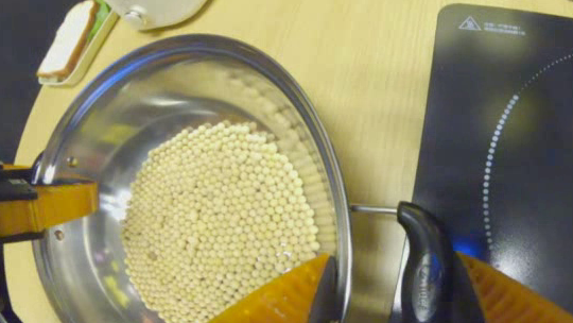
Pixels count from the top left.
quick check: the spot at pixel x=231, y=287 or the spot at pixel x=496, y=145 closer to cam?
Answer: The spot at pixel x=496, y=145.
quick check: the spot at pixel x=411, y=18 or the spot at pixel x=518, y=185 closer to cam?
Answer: The spot at pixel x=518, y=185.
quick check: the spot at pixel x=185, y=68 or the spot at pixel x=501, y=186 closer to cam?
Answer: The spot at pixel x=501, y=186.
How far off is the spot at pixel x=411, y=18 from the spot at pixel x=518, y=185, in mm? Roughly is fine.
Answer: 187mm.
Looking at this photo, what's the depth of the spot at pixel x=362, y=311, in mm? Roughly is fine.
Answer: 189mm.
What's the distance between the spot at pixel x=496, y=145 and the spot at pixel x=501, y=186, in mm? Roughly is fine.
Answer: 26mm.
